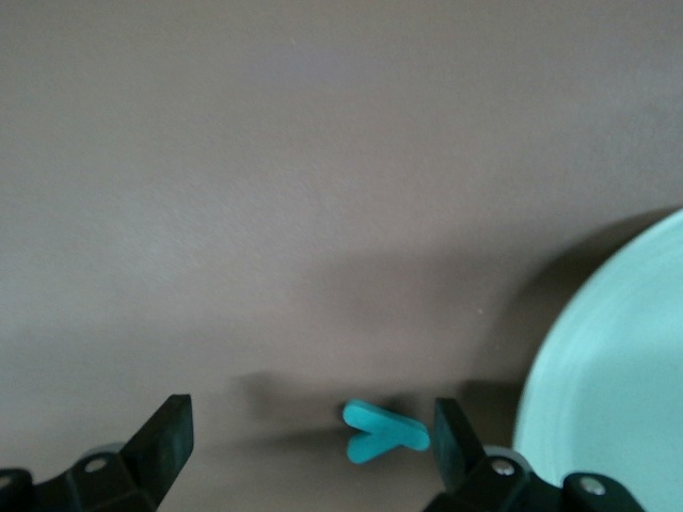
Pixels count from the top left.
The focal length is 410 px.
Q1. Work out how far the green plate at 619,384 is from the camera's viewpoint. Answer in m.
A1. The camera is 0.150 m from the green plate at 619,384.

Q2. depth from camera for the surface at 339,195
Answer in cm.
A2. Maybe 16.9 cm.

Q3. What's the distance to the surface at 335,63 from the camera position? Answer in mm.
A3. Its depth is about 168 mm.

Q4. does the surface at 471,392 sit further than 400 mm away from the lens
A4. No

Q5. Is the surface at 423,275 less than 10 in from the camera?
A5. Yes

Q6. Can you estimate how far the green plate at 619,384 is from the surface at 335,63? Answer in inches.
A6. Around 6.5 in.

